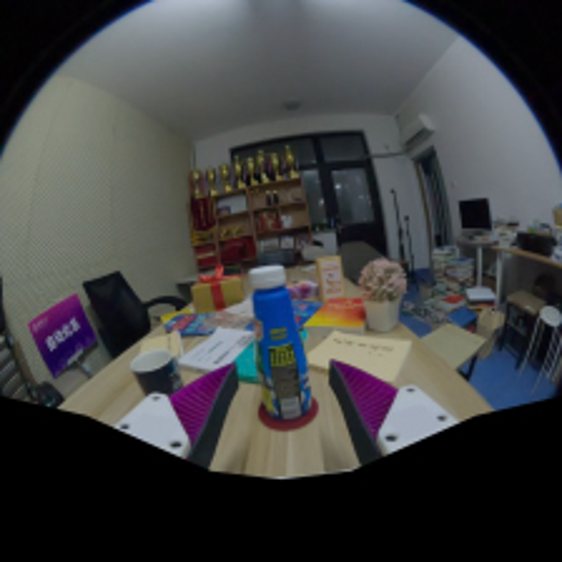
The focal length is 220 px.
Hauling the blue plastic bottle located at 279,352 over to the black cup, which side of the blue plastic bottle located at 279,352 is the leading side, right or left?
Left
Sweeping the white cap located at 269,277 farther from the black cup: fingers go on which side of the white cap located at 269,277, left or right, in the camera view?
Left
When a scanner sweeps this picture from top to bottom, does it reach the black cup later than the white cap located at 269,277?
Yes
